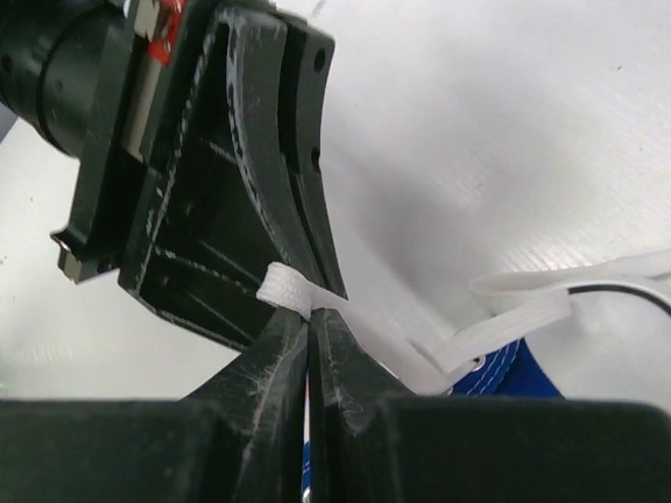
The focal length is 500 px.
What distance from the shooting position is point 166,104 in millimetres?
137

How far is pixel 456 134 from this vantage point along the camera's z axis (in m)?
0.28

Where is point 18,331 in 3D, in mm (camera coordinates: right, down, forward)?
(-293, 74, 449)

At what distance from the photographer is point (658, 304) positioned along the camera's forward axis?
0.597ft

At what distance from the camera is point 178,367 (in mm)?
337

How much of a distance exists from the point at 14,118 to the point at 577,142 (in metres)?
0.61

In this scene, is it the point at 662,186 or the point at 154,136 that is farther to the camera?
the point at 662,186

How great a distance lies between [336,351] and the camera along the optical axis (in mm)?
109

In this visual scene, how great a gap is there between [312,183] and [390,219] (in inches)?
4.76

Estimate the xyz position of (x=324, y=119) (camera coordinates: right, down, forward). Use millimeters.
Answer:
(-7, -85, 326)

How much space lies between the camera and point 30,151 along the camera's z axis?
20.26 inches

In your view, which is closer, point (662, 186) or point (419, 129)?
point (662, 186)

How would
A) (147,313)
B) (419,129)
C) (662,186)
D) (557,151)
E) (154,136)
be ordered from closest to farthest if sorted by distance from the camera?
(154,136) < (662,186) < (557,151) < (419,129) < (147,313)

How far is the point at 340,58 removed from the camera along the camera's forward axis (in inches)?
13.02

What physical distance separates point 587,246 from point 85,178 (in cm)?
20.8

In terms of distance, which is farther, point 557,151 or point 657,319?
point 557,151

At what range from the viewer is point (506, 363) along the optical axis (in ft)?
0.64

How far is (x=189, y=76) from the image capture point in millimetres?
137

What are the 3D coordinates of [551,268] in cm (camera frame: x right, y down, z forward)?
(10.0, 0.8, 23.7)

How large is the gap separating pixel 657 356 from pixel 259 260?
0.460 ft

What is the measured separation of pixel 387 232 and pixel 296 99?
137 millimetres

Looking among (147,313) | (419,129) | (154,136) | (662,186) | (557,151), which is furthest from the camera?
(147,313)

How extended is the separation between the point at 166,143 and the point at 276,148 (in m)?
0.03
